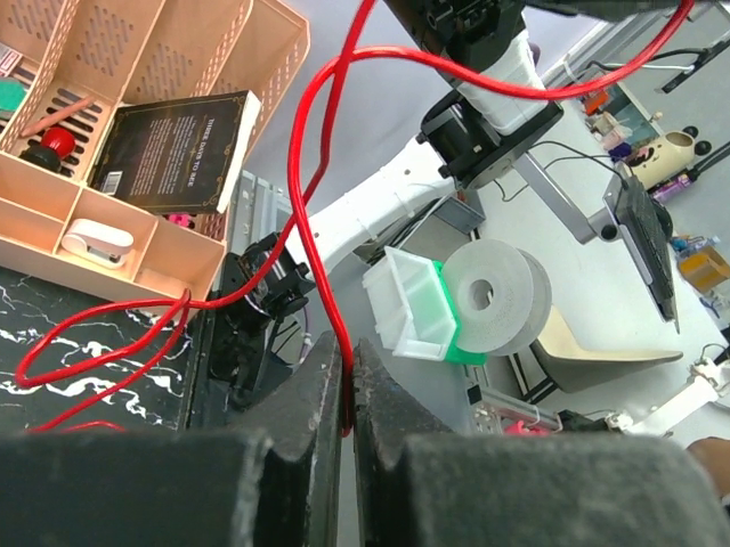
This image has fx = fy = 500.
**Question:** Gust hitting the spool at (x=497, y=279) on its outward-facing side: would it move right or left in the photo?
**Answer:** left

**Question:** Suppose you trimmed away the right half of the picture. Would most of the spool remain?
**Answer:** no

